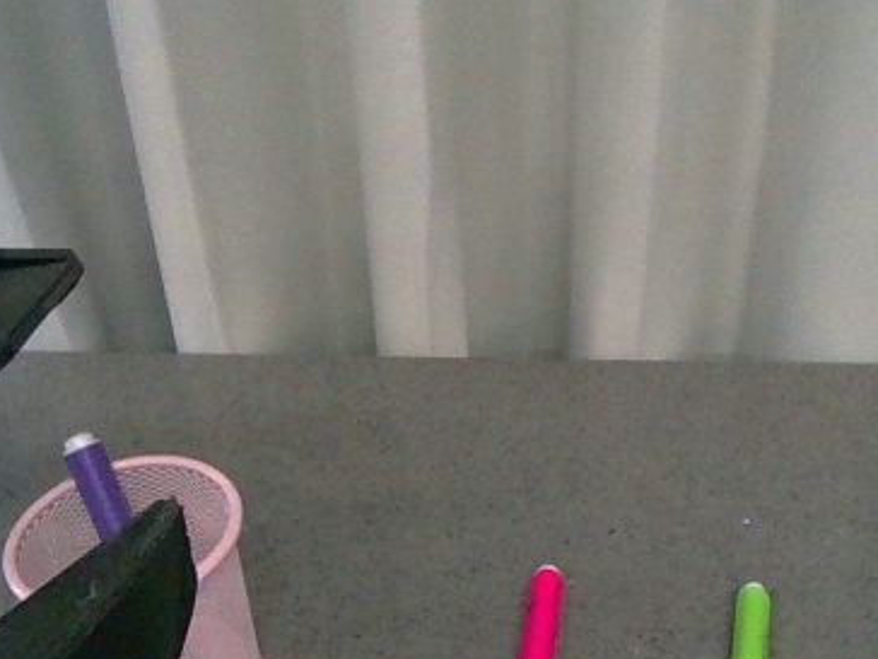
The approach depth from the fingertips to the green marker is about 0.24 meters.
The end effector points straight at the green marker after shifting 0.11 meters to the right and 0.27 meters down.
The separation between the fingertips and the pink pen at [543, 621] measures 0.35 meters.
The axial distance from the jaws to the purple pen at [88, 457] is 0.20 meters.
Relative to the gripper, the purple pen at [88, 457] is on the left.
